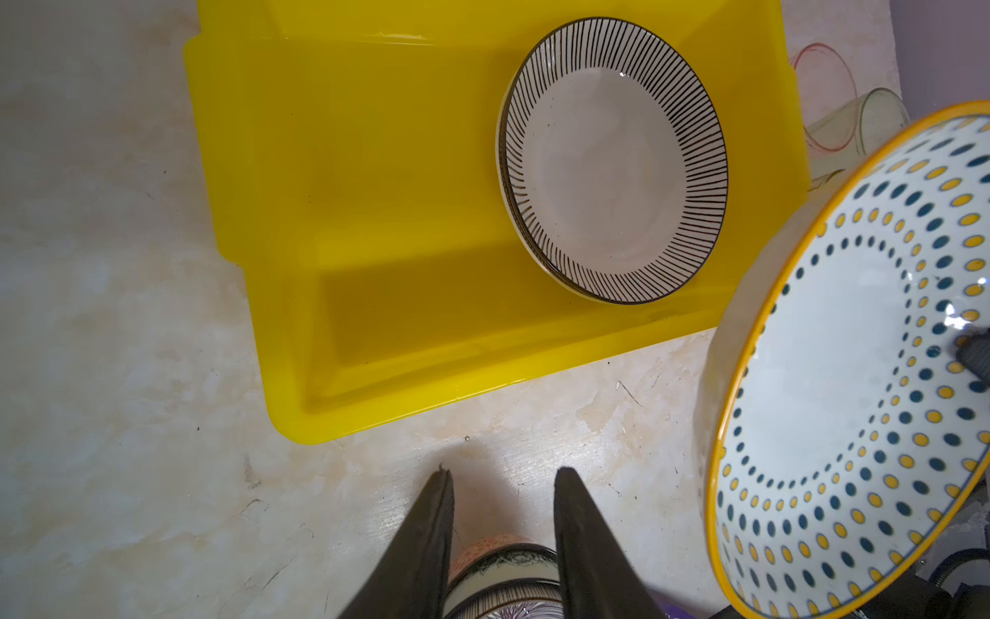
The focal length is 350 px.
**Question:** Would you say the bright yellow rectangular plastic bin located at (407, 308) is left or right of the gripper?
**Answer:** Left.

**Question:** Can you tell me the distance from the gripper's fingers to the dotted plate located at (857, 433)?
**Answer:** 212 millimeters.

**Question:** Fingertips: closer than 200 millimeters to the black-lined white ceramic plate located at (613, 166)? Yes or no?
**Answer:** No.

